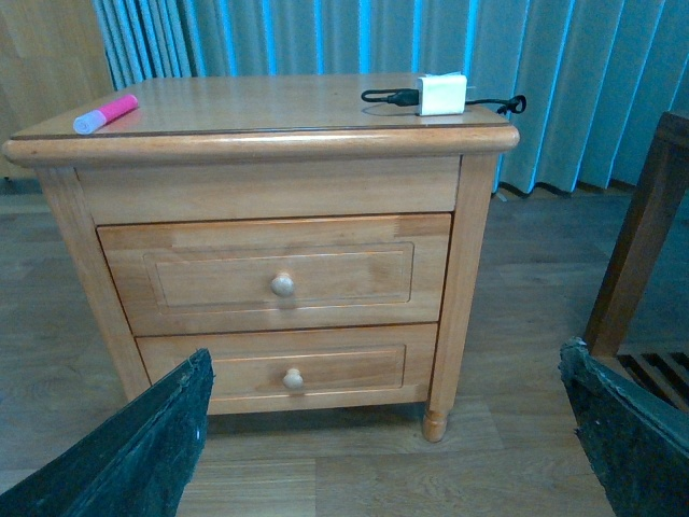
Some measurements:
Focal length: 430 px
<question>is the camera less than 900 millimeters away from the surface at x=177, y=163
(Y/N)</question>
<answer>Y</answer>
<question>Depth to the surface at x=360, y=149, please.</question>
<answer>about 405 millimeters</answer>
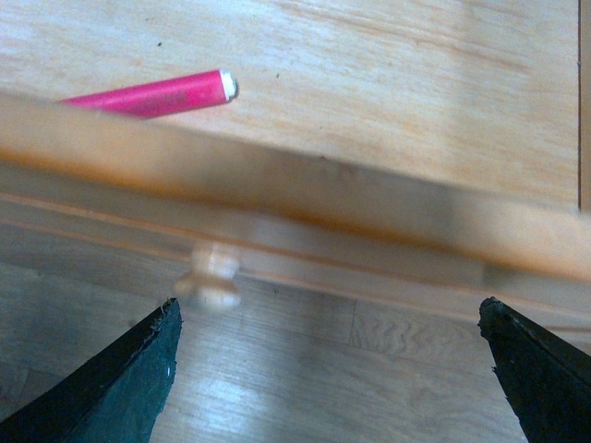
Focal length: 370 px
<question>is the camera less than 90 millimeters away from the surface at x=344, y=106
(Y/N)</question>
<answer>N</answer>
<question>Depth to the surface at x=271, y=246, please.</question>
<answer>about 100 millimeters</answer>
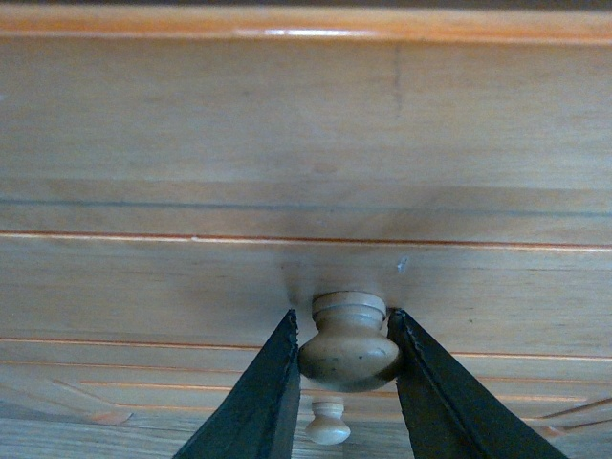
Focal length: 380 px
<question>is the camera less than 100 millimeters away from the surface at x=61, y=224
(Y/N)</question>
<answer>Y</answer>
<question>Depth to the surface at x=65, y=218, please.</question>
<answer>about 65 millimeters</answer>
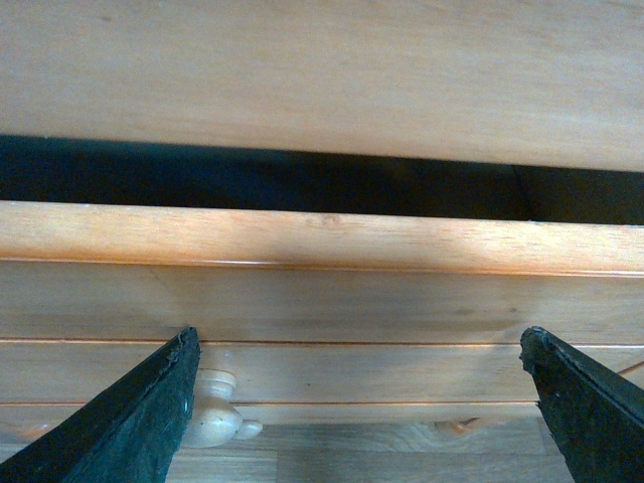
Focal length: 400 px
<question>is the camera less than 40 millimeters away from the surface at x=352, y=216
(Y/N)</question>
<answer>N</answer>
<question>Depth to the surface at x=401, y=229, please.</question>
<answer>about 74 millimeters</answer>
